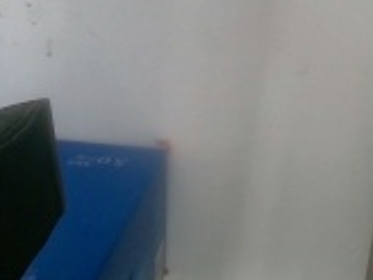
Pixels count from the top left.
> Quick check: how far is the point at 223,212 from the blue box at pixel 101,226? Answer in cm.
12.0 cm
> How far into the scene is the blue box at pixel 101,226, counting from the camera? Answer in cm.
It's about 24.4 cm away.
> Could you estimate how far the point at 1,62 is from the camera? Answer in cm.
Close to 33.1 cm.
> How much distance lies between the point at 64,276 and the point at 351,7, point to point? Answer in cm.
Roughly 21.3 cm in a straight line.
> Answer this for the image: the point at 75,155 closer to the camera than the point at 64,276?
no
